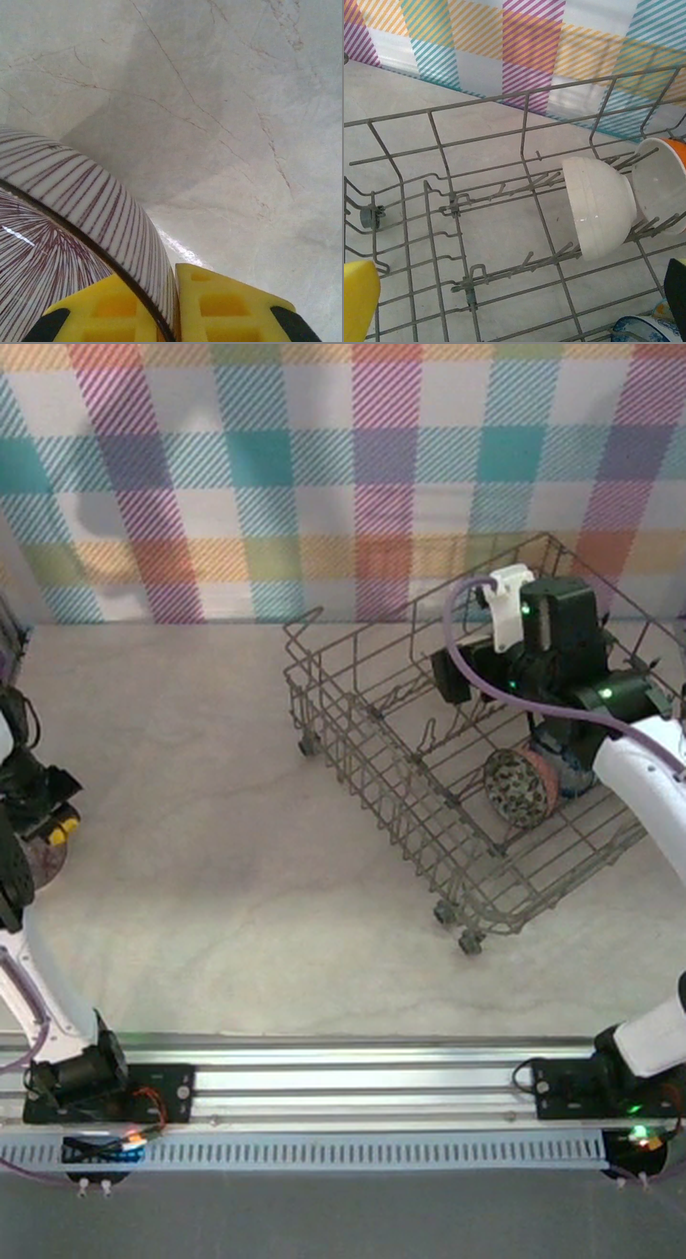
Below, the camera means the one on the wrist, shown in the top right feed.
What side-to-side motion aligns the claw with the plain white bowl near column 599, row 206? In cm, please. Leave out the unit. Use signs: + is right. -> 7.6
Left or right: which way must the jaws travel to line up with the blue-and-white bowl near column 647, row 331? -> right
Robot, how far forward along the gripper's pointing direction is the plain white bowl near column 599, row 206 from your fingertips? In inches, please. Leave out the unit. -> 6.5
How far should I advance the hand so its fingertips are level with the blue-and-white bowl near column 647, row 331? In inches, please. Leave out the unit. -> 4.2
